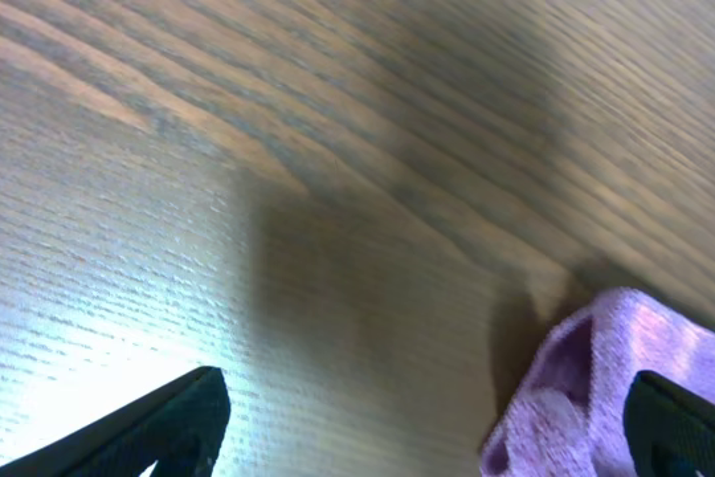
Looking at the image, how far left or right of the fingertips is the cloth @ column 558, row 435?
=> Approximately 5.3cm to the right.
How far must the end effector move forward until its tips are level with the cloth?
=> 4.3cm or so.
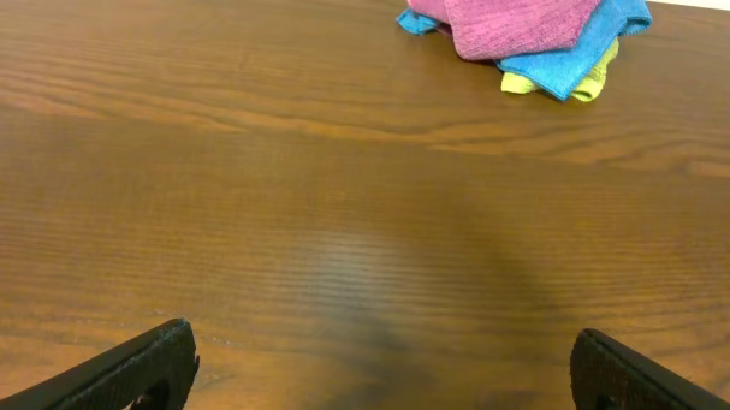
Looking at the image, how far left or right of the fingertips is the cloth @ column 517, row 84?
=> Approximately 12.5cm to the right.
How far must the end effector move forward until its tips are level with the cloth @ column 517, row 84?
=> 30.8cm or so.
